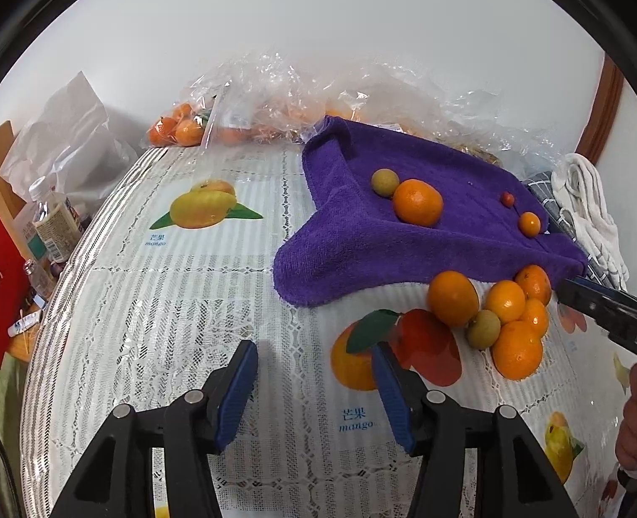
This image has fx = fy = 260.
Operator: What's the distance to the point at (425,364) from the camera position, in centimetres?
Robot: 12.8 centimetres
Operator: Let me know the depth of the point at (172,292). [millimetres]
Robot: 134 millimetres
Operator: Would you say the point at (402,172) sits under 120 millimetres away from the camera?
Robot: no
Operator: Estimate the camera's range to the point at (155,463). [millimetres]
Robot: 70 millimetres
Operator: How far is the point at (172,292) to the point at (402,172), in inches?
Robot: 10.4 inches
